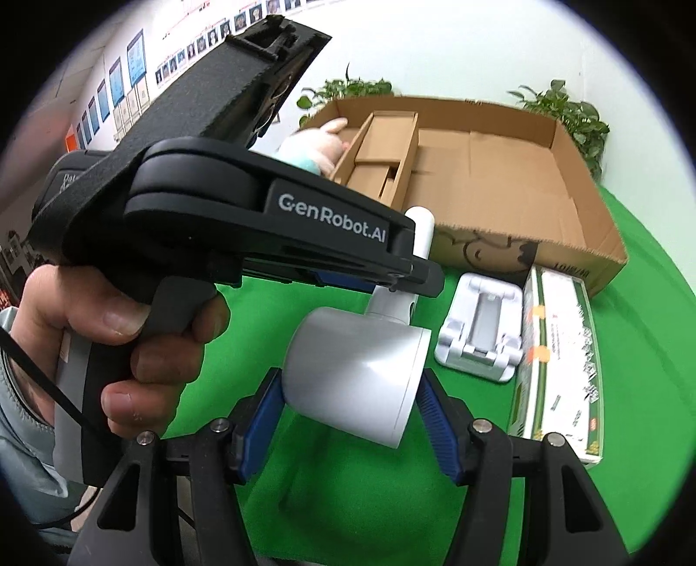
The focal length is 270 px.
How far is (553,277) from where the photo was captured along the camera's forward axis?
190 millimetres

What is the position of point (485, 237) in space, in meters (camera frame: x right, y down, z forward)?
(0.118, -0.055, 0.205)

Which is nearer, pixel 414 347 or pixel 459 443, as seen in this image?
pixel 459 443

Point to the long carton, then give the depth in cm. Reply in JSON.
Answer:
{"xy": [561, 370], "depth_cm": 12.4}

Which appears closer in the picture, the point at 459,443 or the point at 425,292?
the point at 459,443

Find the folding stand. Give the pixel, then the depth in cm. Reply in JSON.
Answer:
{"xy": [483, 331], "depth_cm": 17.9}

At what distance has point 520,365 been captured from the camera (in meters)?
0.162

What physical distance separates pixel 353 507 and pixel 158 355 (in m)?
0.132

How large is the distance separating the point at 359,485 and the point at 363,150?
0.388 metres

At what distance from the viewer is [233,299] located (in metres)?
0.274

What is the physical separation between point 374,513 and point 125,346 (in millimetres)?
149

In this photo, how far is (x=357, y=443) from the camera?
154mm

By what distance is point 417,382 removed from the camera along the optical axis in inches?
3.63

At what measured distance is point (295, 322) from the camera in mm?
239

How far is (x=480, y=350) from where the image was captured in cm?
16.5

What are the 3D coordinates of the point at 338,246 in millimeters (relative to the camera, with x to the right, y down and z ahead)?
(-3, -13, 61)

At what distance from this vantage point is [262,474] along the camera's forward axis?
14.1 cm

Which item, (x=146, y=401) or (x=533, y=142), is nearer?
(x=146, y=401)

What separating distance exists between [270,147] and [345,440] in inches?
68.90
